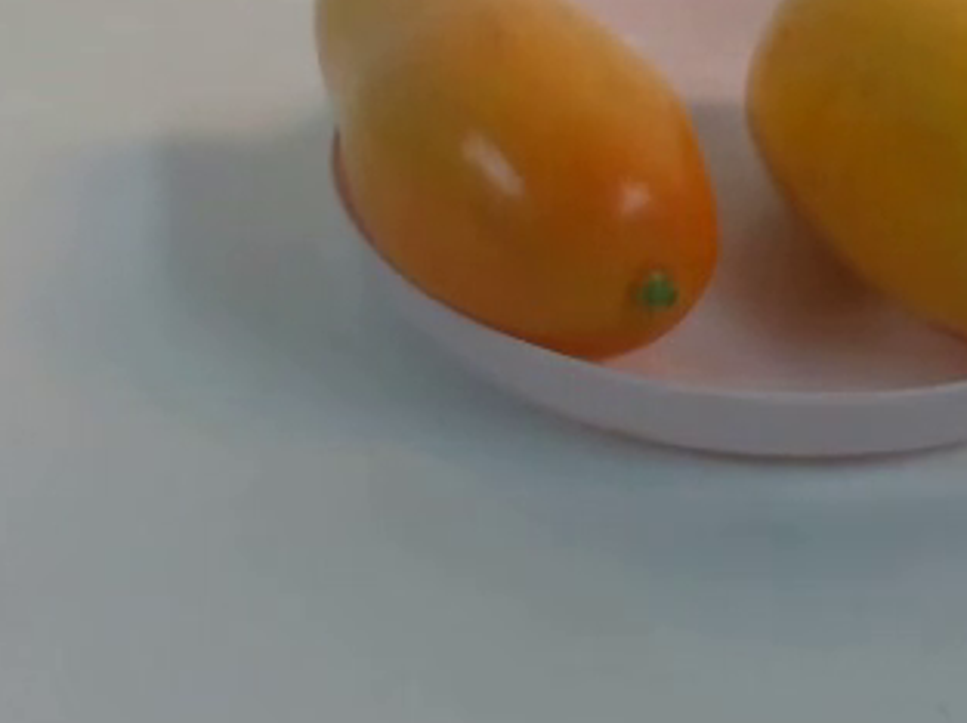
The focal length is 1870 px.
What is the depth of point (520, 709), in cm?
30.2
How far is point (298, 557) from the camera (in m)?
0.331
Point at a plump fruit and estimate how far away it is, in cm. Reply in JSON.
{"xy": [520, 162], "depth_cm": 32.9}
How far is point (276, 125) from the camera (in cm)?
45.1
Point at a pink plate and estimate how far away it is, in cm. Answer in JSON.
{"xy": [792, 363], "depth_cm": 36.8}
